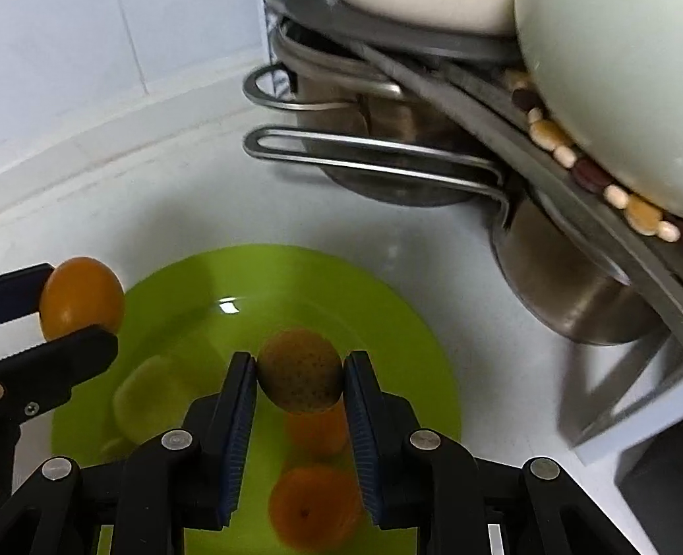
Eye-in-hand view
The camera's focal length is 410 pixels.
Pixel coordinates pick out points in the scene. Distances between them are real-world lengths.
| Distance (the point at (571, 406), the point at (242, 49)) | 40.5 cm |
| nearer the camera, the point at (571, 406) or the point at (469, 202) | the point at (571, 406) |
| depth at the point at (582, 372) | 22.2 cm |
| the point at (22, 440) depth | 18.3 cm |
| the point at (159, 151) depth (from camera) | 34.6 cm |
